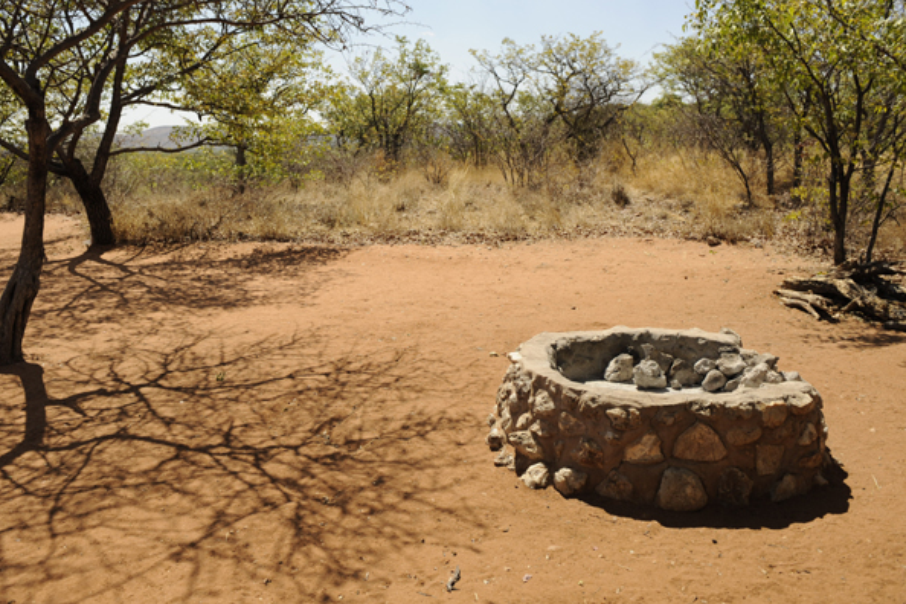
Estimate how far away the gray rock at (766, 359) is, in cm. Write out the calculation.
Edges: (748, 359), (777, 363)
True size ≈ 18.3 cm
Size in the image = √((777 - 748)² + (363 - 359)²) = 29 px
Focal length ≈ 610 px
Distance from the camera = focal length · true size / size in the image = 610 · 18.3 / 29 = 384.9 cm
